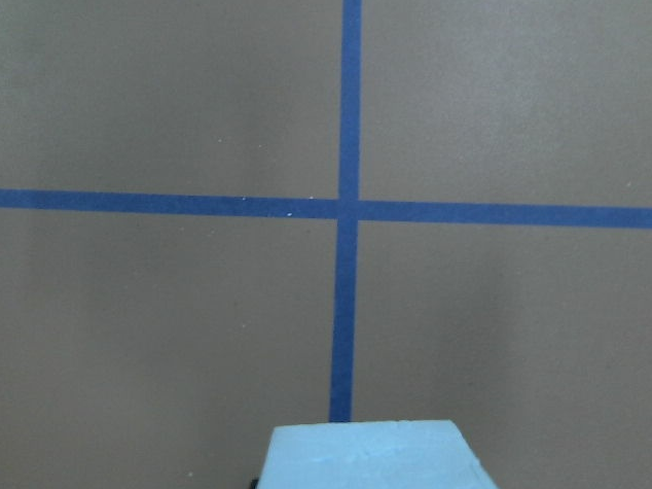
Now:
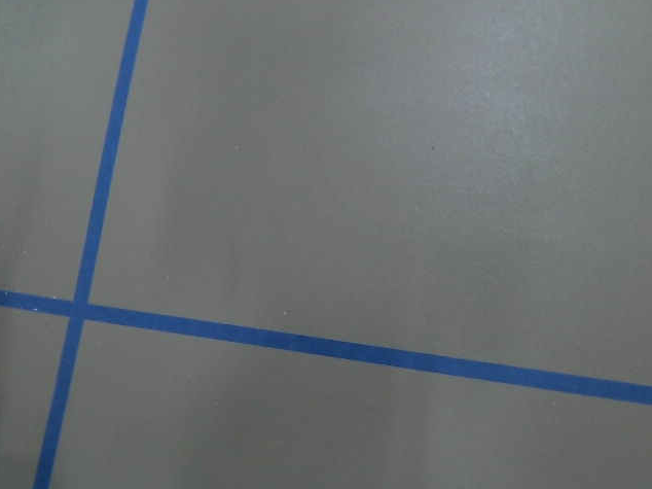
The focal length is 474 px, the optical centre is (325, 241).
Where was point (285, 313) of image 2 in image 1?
[627, 184]
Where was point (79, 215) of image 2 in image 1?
[326, 94]
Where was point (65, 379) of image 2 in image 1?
[343, 298]
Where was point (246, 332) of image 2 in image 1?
[579, 212]
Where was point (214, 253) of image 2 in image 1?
[517, 122]
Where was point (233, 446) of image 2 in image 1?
[593, 358]
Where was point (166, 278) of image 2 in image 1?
[458, 158]
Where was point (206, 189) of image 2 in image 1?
[490, 47]
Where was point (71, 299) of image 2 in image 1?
[336, 197]
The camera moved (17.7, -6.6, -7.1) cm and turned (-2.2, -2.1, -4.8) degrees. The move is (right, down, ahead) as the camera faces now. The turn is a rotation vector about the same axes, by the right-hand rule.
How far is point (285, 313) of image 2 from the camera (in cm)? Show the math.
Match in image 1: (627, 184)
Lens distortion: small
With the camera's turn undone = (627, 184) rotated by (2.2, 2.1, 4.8) degrees = (658, 191)
Disparity in x = 658 - 285 = 373 px
Pixels from centre = 658 - 325 = 333 px
Depth = (focal length · move right - pixels from centre · move ahead) / disparity = (474 · 17.7 - 333 · (-7.1)) / 373 = (8389.8 - (-2364.3)) / 373 = 10754.1 / 373 = 28.8 cm
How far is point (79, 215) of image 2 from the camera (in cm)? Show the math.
Match in image 1: (326, 94)
Lens distortion: small
With the camera's turn undone = (326, 94) rotated by (2.2, 2.1, 4.8) degrees = (357, 75)
Disparity in x = 357 - 79 = 278 px
Pixels from centre = 357 - 325 = 32 px
Depth = (focal length · move right - pixels from centre · move ahead) / disparity = (474 · 17.7 - 32 · (-7.1)) / 278 = (8389.8 - (-227.2)) / 278 = 8617 / 278 = 31.0 cm
